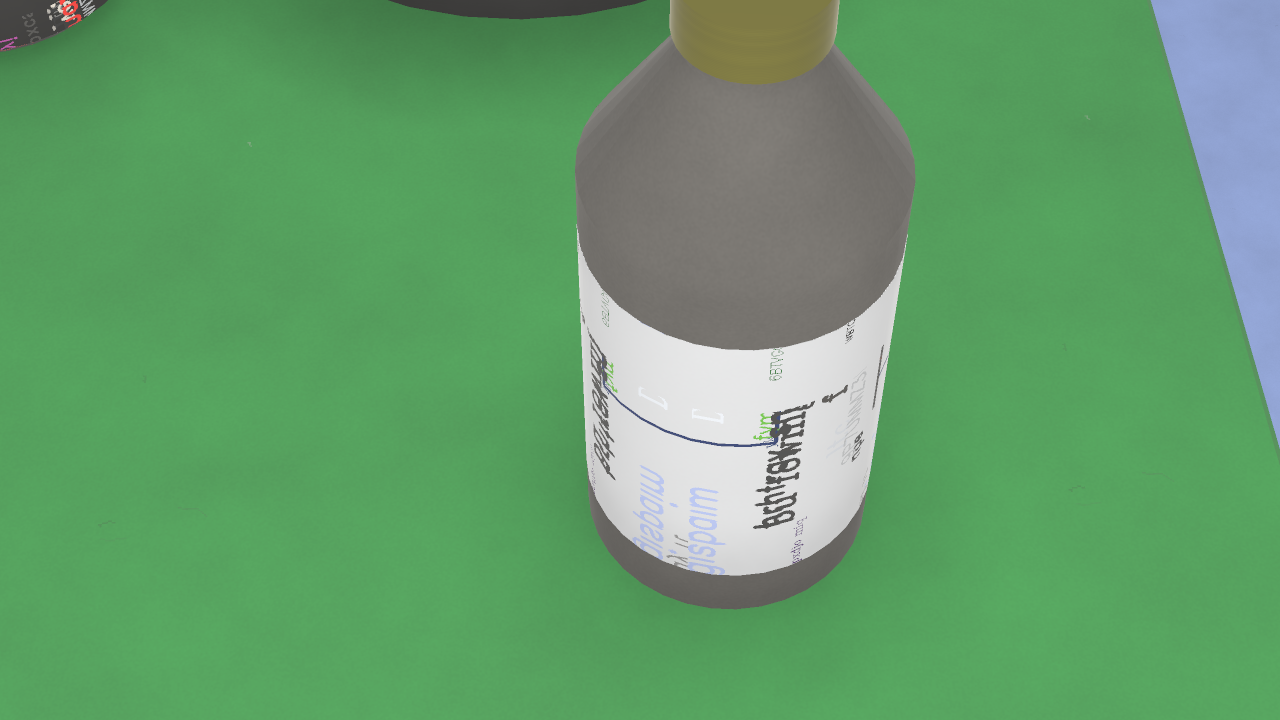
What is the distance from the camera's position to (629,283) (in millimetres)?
379

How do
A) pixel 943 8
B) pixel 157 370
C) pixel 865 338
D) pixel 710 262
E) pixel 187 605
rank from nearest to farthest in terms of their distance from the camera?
pixel 710 262 < pixel 865 338 < pixel 187 605 < pixel 157 370 < pixel 943 8

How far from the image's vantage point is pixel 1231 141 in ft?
4.554

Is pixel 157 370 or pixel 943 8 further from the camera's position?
pixel 943 8

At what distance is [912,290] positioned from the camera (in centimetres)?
51.5

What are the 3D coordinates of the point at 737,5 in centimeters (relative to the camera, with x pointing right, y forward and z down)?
(1.7, 34.3, -6.1)

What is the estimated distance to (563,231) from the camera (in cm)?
52.8

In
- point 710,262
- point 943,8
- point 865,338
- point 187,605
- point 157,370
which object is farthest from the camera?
point 943,8

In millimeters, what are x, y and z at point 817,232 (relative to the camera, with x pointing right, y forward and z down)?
(33, 366, -23)

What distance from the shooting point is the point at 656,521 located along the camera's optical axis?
437 mm

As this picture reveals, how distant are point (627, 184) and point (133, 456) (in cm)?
17.4

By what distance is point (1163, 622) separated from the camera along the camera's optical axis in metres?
0.455

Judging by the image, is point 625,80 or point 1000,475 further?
point 1000,475

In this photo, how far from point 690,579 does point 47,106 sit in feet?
0.782

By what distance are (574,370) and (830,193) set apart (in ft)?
0.485

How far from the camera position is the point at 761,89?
1.160ft

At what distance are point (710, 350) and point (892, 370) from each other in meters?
0.128

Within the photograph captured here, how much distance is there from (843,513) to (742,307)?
9.2cm

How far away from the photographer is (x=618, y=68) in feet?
1.852

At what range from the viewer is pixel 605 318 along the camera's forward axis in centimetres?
39.6

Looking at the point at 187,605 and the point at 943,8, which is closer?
the point at 187,605

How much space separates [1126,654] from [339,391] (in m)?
0.199

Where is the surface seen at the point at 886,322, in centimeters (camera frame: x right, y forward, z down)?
(5.0, 40.1, -0.8)
